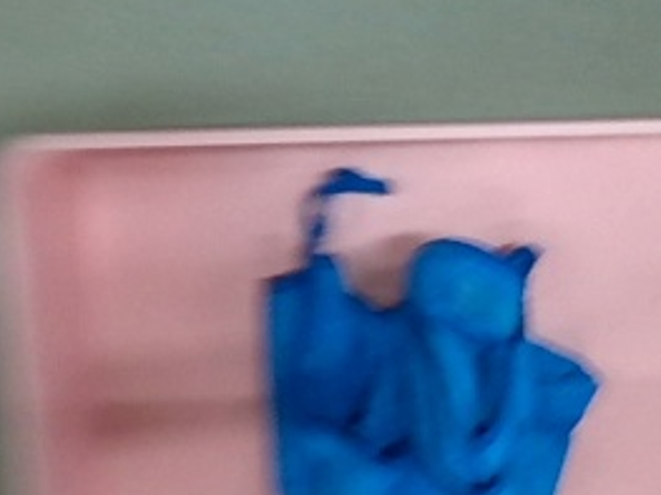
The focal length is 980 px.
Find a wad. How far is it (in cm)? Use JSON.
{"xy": [420, 418], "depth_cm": 33.9}
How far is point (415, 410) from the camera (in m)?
0.340
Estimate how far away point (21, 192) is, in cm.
27.4
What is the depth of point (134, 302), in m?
0.359
